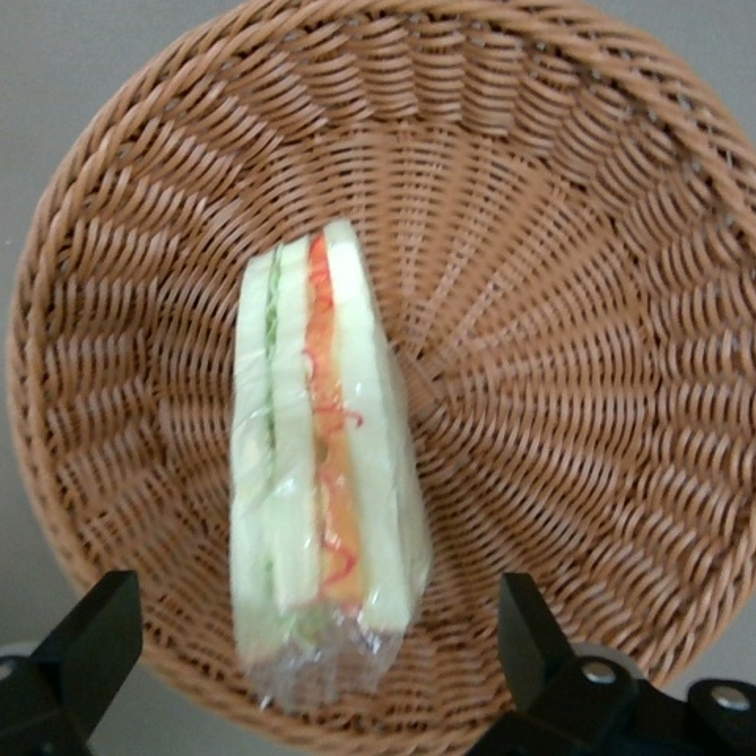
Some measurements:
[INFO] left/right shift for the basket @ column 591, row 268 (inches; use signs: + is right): 4.0
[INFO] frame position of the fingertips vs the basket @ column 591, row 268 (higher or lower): lower
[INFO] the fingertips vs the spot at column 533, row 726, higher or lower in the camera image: higher
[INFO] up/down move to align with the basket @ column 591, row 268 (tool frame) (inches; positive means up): 3.3
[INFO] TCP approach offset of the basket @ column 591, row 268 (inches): 3.6
